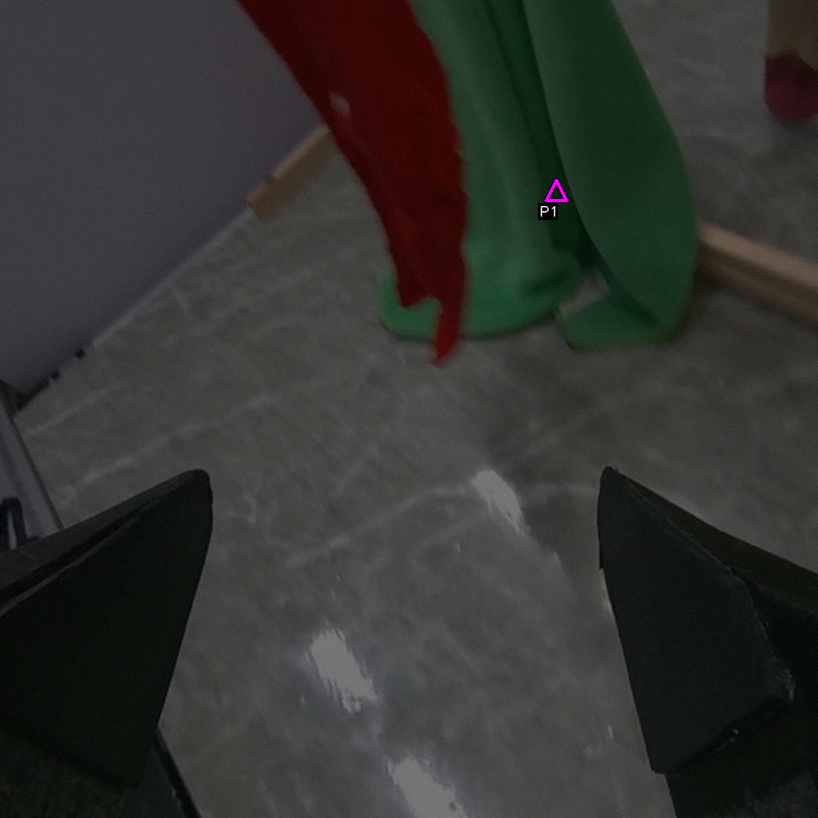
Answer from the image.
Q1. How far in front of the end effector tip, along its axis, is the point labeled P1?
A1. 27.6 cm.

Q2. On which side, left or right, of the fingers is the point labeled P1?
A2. Right.

